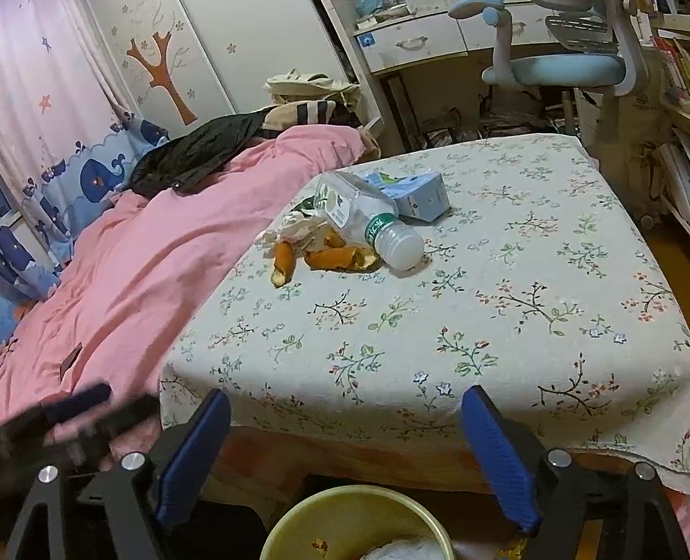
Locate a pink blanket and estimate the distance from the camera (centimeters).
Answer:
[141, 278], 44.0 centimeters

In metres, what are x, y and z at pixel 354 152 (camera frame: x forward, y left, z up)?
(0.829, -0.026, 0.335)

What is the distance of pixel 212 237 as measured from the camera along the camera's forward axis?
50.3 cm

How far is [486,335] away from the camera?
210 mm

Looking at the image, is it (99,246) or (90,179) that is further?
(90,179)

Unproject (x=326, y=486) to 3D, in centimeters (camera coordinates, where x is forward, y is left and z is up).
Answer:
(48.1, 3.2, -34.6)

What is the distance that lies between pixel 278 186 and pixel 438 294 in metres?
0.48

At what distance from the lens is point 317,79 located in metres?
1.11

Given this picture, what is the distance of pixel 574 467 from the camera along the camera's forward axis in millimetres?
59

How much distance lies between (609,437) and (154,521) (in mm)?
258

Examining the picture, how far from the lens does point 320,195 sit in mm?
388

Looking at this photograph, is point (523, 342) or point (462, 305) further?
point (462, 305)

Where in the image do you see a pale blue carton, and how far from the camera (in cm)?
(415, 190), 34.4 cm

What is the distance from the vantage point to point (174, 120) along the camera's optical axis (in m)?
1.50

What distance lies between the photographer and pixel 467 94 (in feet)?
4.99

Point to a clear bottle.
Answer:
[367,217]

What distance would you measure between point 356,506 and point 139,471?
362mm

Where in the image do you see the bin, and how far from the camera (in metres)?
[286,536], 0.299 metres

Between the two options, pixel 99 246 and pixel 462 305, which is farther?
pixel 99 246

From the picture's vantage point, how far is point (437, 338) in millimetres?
227

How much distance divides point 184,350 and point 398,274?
24.3 centimetres
